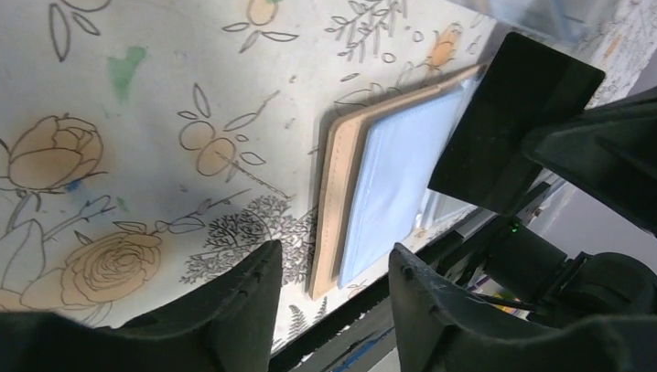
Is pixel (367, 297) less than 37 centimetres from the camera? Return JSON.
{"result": true}
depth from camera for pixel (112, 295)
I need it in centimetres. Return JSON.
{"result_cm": 11.7}
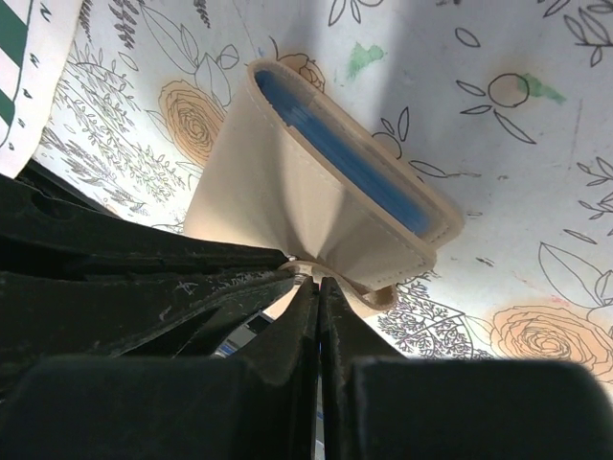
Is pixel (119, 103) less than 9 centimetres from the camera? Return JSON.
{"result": false}
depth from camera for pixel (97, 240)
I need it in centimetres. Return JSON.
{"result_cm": 9.4}
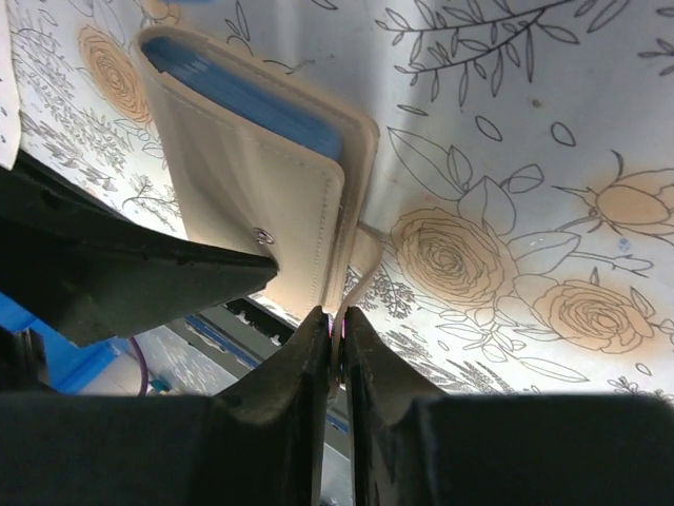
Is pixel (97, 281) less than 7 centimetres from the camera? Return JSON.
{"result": false}
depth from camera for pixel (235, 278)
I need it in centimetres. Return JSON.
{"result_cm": 16.7}
